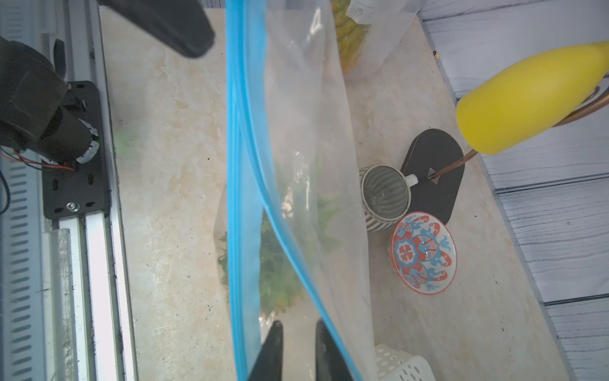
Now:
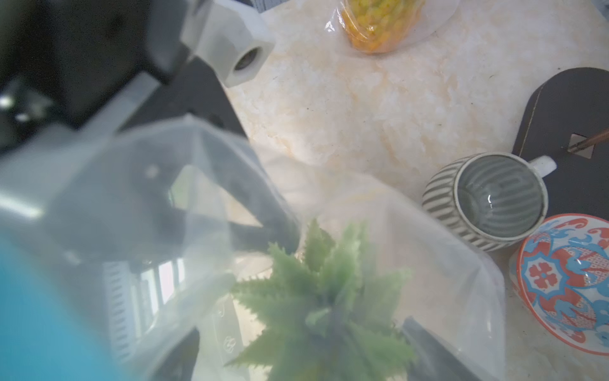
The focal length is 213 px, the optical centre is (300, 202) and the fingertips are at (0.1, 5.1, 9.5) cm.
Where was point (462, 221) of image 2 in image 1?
[364, 205]
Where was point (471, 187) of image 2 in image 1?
[373, 188]
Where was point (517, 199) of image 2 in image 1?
[397, 200]
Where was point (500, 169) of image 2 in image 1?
[390, 179]
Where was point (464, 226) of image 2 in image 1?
[365, 208]
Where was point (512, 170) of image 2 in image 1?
[396, 180]
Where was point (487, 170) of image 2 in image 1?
[383, 179]
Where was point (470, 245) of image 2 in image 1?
[367, 224]
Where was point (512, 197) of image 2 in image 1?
[395, 198]
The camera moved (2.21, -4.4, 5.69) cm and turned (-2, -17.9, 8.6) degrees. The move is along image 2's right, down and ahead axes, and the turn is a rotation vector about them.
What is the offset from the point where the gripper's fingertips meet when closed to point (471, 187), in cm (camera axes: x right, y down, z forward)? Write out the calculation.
Match in image 1: (373, 188)
Lens distortion: small
With the camera's turn undone = (373, 188) rotated by (2, 17.9, -8.6) degrees = (455, 159)
Shift in y = 159 − 187 = -28 px
Pixels from centre = 159 − 202 = -43 px
Depth = (focal length × move down − pixels from centre × move ahead) ÷ shift = (213 × (-4.4) − (-43) × 5.69) ÷ (-28) = (-937.2 − (-244.67)) ÷ (-28) = -692.53 ÷ (-28) = 24.7 cm
Right of the camera = (x − centre x) × depth ÷ focal length = (471 − 300) × 24.7 ÷ 213 = 19.8 cm
Down from the camera = (y − centre y) × depth ÷ focal length = (187 − 202) × 24.7 ÷ 213 = -1.7 cm
Offset = (right, down, depth) − fingertips = (19.8, -1.7, 24.7) − (0.1, 5.1, 9.5) = (19.7, -6.8, 15.2) cm
Between the fingers? no
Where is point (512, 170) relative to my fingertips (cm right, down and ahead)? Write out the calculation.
Match in image 1: (396, 180)
Lens distortion: small
With the camera's turn undone = (396, 180) rotated by (2, 17.9, -8.6) degrees = (487, 143)
Shift in y = 143 − 170 = -27 px
Pixels from centre = 143 − 202 = -59 px
Depth = (focal length × move down − pixels from centre × move ahead) ÷ shift = (213 × (-4.4) − (-59) × 5.69) ÷ (-27) = (-937.2 − (-335.71)) ÷ (-27) = -601.49 ÷ (-27) = 22.3 cm
Right of the camera ≈ 22.2 cm
Down from the camera ≈ -3.1 cm
Offset = (right, down, depth) − fingertips = (22.2, -3.1, 22.3) − (0.1, 5.1, 9.5) = (22.1, -8.2, 12.8) cm
Between the fingers? no
